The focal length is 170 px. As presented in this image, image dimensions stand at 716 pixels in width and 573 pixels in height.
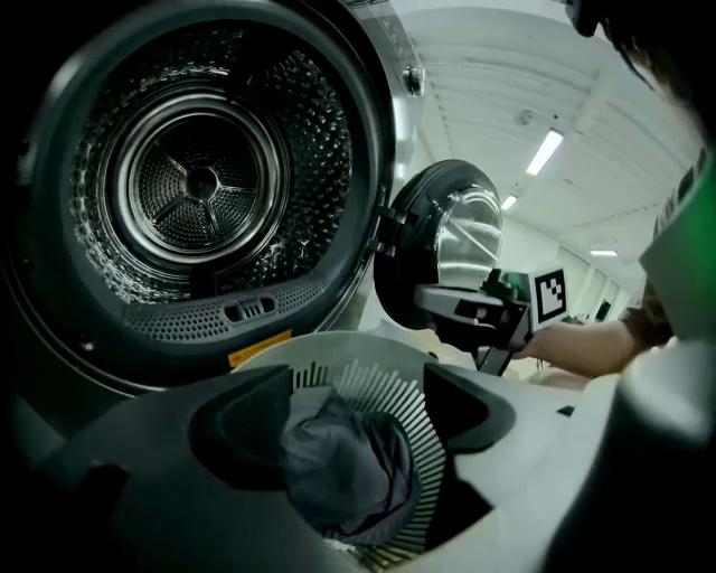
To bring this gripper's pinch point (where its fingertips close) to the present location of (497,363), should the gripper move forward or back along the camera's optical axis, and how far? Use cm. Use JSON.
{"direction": "forward", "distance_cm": 5.4}

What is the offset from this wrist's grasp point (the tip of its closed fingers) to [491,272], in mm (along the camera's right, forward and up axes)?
(179, 91, 71)

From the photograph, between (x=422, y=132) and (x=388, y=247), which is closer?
(x=388, y=247)

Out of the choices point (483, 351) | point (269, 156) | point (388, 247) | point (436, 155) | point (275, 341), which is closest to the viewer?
point (483, 351)

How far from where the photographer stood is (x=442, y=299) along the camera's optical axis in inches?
7.03

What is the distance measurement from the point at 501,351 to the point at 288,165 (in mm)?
751

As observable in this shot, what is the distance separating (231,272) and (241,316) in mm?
428

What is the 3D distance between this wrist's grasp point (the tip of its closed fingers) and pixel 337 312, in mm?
230

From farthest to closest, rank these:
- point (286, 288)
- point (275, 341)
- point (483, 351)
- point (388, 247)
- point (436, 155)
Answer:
point (436, 155) > point (388, 247) > point (286, 288) > point (275, 341) > point (483, 351)

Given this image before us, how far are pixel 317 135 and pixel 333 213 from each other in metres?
0.233

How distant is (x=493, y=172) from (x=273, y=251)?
4.572 metres

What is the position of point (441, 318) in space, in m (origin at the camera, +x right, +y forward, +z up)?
(0.106, 0.201, -0.043)

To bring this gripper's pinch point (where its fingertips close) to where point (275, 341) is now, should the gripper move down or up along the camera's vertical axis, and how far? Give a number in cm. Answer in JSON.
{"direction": "down", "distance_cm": 3.1}

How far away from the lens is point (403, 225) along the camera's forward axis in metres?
0.301

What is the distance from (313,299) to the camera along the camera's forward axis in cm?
29.1

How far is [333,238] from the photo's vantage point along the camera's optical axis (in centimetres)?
36.1

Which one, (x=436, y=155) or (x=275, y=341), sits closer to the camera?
(x=275, y=341)

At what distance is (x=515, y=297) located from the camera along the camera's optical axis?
0.148 metres

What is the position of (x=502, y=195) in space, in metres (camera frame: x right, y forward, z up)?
(3.915, 3.421, 2.440)

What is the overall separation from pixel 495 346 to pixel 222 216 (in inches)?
28.65

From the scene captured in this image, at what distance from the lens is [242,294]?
0.218m

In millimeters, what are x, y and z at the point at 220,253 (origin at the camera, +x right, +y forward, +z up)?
(-464, 472, 107)

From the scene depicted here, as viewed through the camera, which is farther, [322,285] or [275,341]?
[322,285]

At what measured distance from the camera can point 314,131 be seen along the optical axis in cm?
36.6

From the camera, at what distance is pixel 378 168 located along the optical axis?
25.5 cm

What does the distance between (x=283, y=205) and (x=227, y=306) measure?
0.514m

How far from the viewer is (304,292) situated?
288 mm
